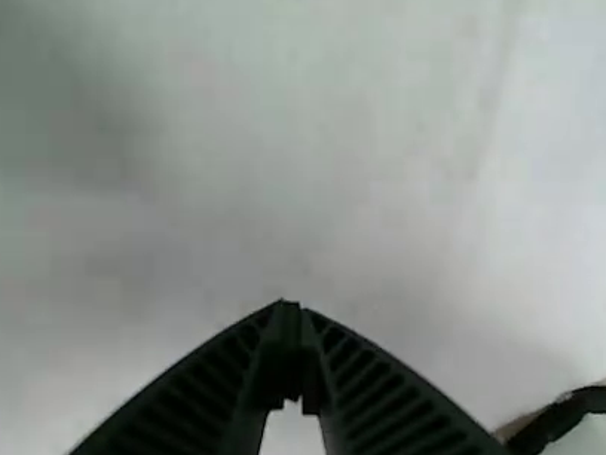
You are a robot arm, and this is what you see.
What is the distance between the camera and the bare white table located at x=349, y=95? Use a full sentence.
The distance between the lens and the bare white table located at x=349, y=95 is 14.0 cm.
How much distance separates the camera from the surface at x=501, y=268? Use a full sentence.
The depth of the surface at x=501, y=268 is 17.1 cm.
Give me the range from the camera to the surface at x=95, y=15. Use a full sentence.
The distance from the camera to the surface at x=95, y=15 is 12.5 cm.
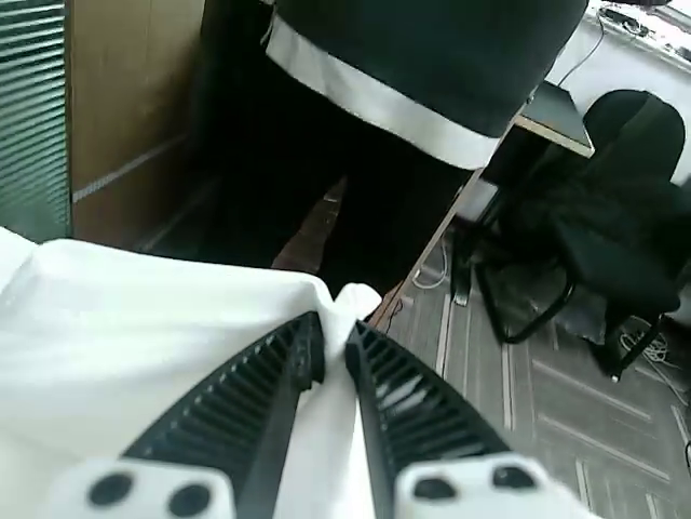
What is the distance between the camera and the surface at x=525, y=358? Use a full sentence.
The distance between the lens and the surface at x=525, y=358 is 162.1 cm.
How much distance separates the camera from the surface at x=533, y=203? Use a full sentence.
The depth of the surface at x=533, y=203 is 164.9 cm.
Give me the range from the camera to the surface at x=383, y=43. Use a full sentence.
The distance from the camera to the surface at x=383, y=43 is 51.5 cm.
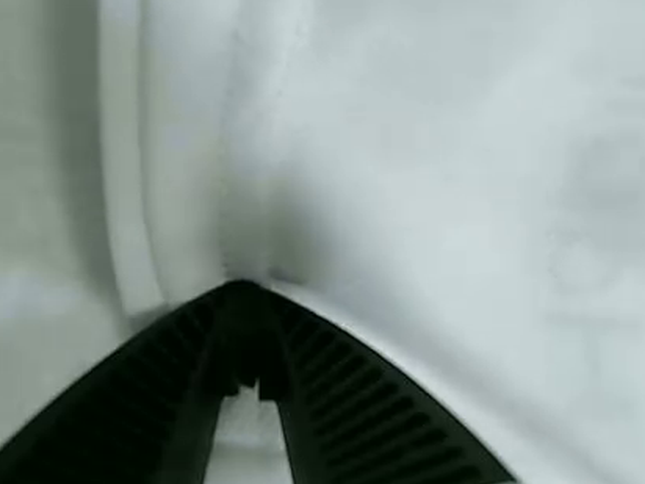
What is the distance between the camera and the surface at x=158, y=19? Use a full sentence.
The distance between the lens and the surface at x=158, y=19 is 12.7 cm.
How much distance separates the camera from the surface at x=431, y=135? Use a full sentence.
The depth of the surface at x=431, y=135 is 14.4 cm.
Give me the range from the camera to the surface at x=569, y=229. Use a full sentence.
The distance from the camera to the surface at x=569, y=229 is 14.6 cm.
